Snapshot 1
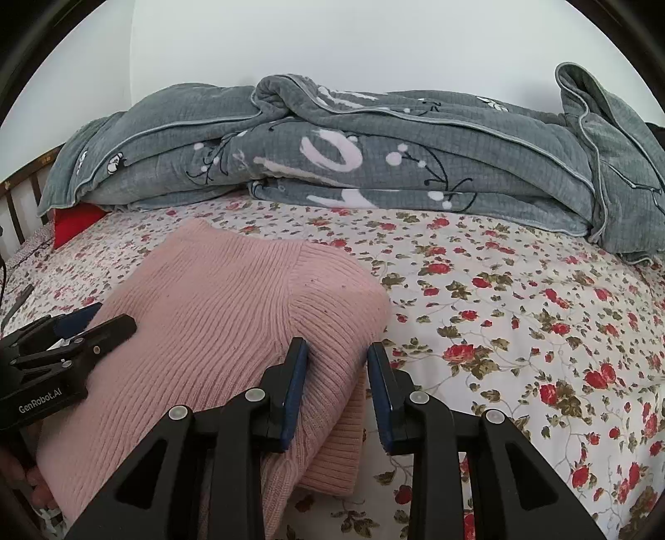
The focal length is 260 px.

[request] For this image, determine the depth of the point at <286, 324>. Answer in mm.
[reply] 129 mm.
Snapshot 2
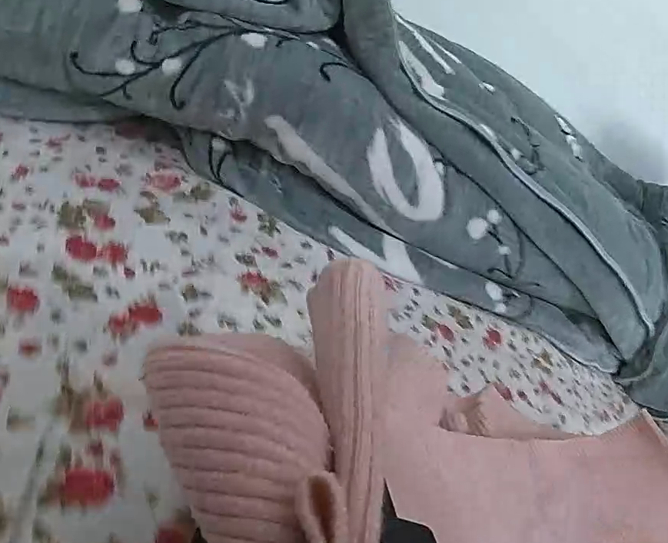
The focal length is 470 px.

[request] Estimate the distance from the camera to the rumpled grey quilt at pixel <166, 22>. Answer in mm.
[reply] 312 mm.
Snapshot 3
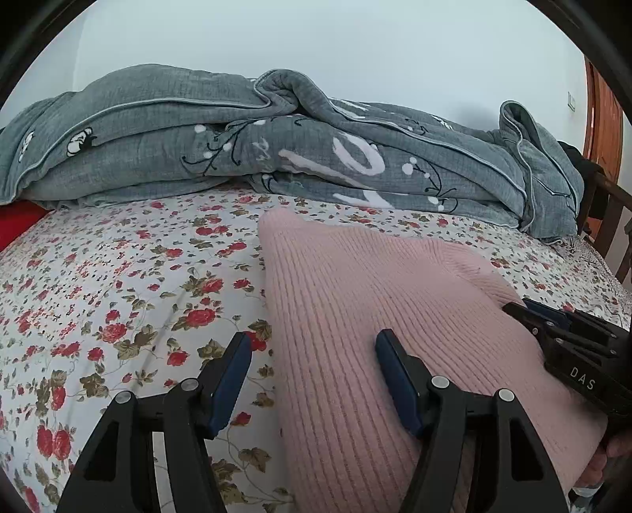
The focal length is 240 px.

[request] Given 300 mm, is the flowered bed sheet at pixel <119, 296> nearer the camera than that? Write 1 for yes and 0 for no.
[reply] 1
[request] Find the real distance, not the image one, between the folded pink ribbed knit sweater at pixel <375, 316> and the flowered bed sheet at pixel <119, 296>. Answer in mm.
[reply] 206 mm.
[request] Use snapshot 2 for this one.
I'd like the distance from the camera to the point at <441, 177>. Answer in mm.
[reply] 418 mm.
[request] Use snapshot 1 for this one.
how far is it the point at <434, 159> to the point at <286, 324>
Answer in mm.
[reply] 315 mm.
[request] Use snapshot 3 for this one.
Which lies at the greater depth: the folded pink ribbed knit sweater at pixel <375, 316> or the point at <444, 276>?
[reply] The point at <444, 276>.
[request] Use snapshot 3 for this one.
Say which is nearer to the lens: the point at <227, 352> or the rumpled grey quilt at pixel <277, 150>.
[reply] The point at <227, 352>.
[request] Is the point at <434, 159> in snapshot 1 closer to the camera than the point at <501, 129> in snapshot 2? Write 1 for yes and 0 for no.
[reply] 1
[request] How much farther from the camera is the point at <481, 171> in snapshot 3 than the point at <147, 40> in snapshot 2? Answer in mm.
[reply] 59 mm.
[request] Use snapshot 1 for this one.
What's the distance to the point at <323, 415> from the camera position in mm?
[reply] 94 mm.
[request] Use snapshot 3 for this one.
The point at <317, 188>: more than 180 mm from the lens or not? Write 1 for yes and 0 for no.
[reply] 1
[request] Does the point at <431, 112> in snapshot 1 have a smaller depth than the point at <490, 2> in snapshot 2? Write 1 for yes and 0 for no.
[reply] 1
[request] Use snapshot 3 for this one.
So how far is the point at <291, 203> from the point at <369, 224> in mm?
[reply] 124 mm.
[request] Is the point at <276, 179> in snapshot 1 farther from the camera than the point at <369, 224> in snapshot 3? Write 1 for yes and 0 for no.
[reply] 1
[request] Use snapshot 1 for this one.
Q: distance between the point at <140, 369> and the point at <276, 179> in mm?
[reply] 376 mm.
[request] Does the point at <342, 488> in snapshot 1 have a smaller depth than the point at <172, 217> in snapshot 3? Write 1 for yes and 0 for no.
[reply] 1
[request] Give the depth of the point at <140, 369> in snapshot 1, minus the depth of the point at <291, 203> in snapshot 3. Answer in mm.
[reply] -269 mm.
